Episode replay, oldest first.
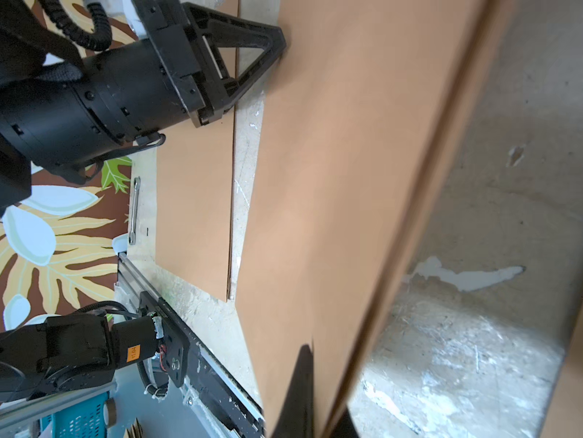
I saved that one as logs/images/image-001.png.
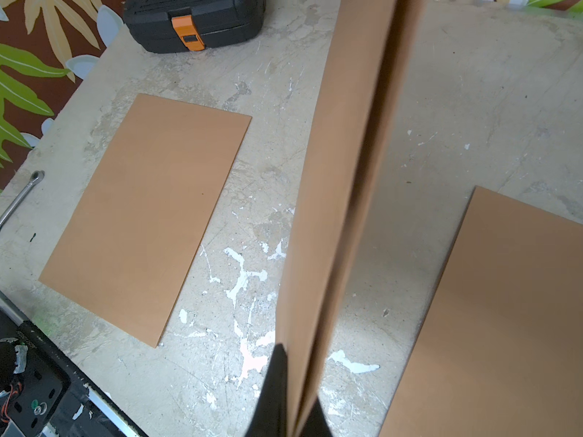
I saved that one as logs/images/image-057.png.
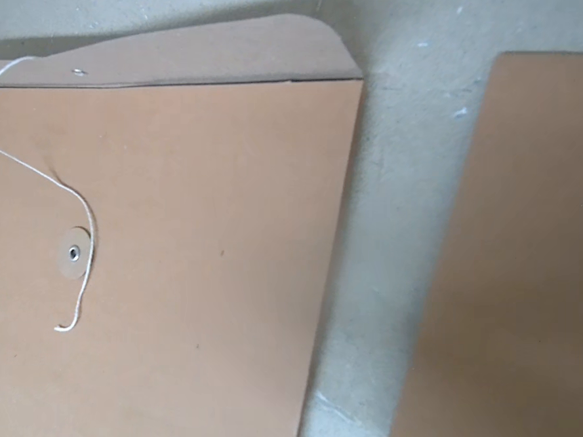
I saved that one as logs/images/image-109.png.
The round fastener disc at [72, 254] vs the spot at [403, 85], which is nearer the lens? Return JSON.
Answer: {"answer": "spot at [403, 85]"}
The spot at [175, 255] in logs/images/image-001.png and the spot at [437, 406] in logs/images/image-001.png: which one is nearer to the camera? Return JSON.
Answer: {"answer": "spot at [437, 406] in logs/images/image-001.png"}
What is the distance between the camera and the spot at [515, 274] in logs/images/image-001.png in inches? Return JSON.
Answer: {"answer_in": 4.6}
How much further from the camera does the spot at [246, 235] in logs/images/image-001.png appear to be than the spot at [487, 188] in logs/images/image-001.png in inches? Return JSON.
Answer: {"answer_in": 6.0}
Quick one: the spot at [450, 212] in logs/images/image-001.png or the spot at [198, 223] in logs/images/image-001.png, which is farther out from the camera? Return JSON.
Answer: {"answer": "spot at [198, 223] in logs/images/image-001.png"}
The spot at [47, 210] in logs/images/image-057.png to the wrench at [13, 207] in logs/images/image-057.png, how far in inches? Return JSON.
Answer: {"answer_in": 3.0}
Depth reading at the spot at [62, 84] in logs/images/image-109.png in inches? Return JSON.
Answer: {"answer_in": 8.9}
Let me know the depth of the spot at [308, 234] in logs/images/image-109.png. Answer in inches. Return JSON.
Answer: {"answer_in": 6.8}
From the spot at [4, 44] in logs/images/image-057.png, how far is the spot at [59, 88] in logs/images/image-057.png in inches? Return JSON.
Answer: {"answer_in": 3.8}
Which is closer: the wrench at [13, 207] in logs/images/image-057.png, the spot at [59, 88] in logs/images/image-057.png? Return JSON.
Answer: {"answer": "wrench at [13, 207] in logs/images/image-057.png"}
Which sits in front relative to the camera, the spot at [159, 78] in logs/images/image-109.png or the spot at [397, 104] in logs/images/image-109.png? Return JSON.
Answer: {"answer": "spot at [397, 104] in logs/images/image-109.png"}
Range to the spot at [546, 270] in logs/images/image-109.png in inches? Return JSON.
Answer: {"answer_in": 6.0}
